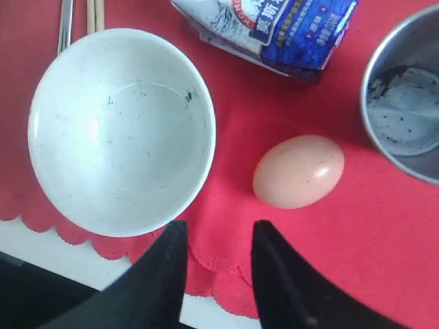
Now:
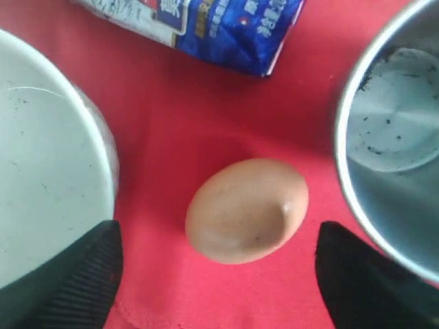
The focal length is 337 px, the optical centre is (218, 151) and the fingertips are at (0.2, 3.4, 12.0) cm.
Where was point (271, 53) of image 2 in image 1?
[323, 56]
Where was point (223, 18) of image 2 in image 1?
[296, 33]
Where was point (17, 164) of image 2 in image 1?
[131, 138]
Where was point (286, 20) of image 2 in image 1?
[334, 36]
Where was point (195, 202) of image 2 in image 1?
[261, 163]
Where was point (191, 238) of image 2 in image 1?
[256, 190]
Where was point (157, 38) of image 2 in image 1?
[249, 49]
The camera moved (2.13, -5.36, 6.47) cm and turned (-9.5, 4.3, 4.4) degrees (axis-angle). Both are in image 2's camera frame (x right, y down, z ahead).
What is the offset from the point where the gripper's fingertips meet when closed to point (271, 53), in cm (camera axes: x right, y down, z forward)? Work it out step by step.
Same point in image 1: (323, 56)
Lens distortion: small
With the camera's turn undone = (323, 56) rotated by (9.5, -4.3, -4.4) degrees = (292, -13)
Disparity in y = -13 − 53 = -66 px
Pixels from centre = -13 − 151 = -164 px
Depth = (focal length × move down − pixels from centre × move ahead) ÷ disparity = (337 × (-5.36) − (-164) × 6.47) ÷ (-66) = (-1806.32 − (-1061.08)) ÷ (-66) = -745.24 ÷ (-66) = 11.3 cm
Right of the camera = (x − centre x) × depth ÷ focal length = (271 − 218) × 11.3 ÷ 337 = 1.8 cm
Down from the camera = (y − centre y) × depth ÷ focal length = (53 − 151) × 11.3 ÷ 337 = -3.3 cm
Offset = (right, down, depth) − fingertips = (1.8, -3.3, 11.3) − (0.2, 3.4, 12.0) = (1.6, -6.7, -0.7) cm
Between the fingers? no
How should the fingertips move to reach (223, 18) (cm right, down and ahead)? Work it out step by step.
Same point in image 1: (296, 33)
Lens distortion: small
With the camera's turn undone = (296, 33) rotated by (9.5, -4.3, -4.4) degrees = (263, -37)
Disparity in y = -37 − 18 = -55 px
Pixels from centre = -37 − 151 = -188 px
Depth = (focal length × move down − pixels from centre × move ahead) ÷ disparity = (337 × (-5.36) − (-188) × 6.47) ÷ (-55) = (-1806.32 − (-1216.36)) ÷ (-55) = -589.96 ÷ (-55) = 10.7 cm
Right of the camera = (x − centre x) × depth ÷ focal length = (223 − 218) × 10.7 ÷ 337 = 0.2 cm
Down from the camera = (y − centre y) × depth ÷ focal length = (18 − 151) × 10.7 ÷ 337 = -4.2 cm
Offset = (right, down, depth) − fingertips = (0.2, -4.2, 10.7) − (0.2, 3.4, 12.0) = (0.0, -7.6, -1.3) cm
Between the fingers? no
